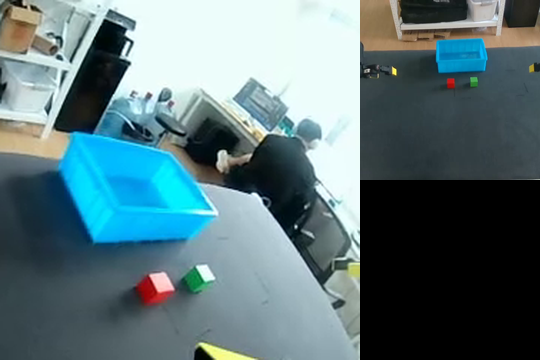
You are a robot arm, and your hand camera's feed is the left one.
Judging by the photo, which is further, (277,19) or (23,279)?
(277,19)

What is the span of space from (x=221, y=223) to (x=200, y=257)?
0.596 feet

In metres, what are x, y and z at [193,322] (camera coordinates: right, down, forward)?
(0.027, 0.190, 0.381)

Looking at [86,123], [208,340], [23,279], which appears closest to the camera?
[23,279]

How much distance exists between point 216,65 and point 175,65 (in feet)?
1.724

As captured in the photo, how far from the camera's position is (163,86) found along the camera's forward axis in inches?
105.50

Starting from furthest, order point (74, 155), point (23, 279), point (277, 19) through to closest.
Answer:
point (277, 19), point (74, 155), point (23, 279)

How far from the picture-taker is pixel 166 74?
2634 millimetres

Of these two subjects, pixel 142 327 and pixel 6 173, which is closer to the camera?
pixel 142 327

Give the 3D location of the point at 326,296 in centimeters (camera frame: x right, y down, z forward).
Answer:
(49.4, 32.6, 83.4)

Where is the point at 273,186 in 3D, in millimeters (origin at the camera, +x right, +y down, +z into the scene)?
(640, 20, 1979)

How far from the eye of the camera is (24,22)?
1.271m

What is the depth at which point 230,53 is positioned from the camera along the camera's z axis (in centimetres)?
293.4

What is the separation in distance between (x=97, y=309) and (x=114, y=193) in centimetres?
22.8

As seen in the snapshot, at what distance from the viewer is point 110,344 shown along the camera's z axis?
27.5 cm

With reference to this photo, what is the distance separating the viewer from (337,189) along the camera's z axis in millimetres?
2895

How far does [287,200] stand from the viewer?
1965mm

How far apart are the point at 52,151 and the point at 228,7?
216.8 cm

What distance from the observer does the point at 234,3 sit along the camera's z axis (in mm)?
2588

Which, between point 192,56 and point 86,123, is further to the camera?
point 192,56

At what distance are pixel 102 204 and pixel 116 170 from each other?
0.565 feet

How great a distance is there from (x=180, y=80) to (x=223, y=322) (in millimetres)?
2614

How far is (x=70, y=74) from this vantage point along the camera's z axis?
170.3 centimetres
